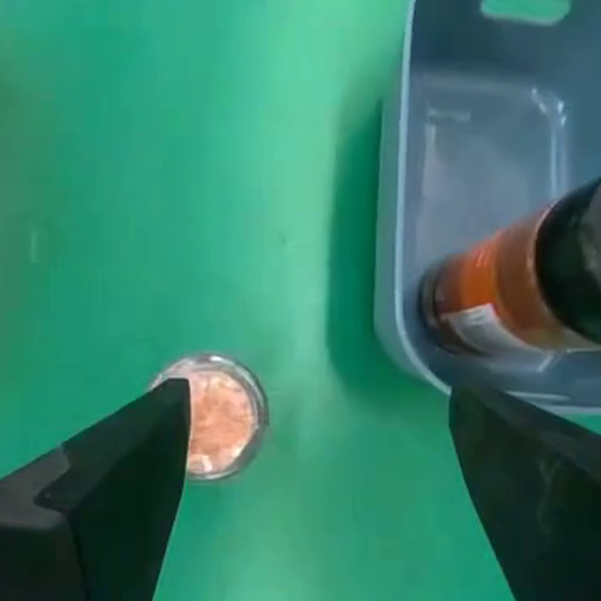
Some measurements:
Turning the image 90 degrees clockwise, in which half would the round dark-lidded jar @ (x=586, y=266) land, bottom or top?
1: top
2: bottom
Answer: 2
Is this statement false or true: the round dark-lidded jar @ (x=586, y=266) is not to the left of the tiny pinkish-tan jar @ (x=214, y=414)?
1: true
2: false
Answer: 1
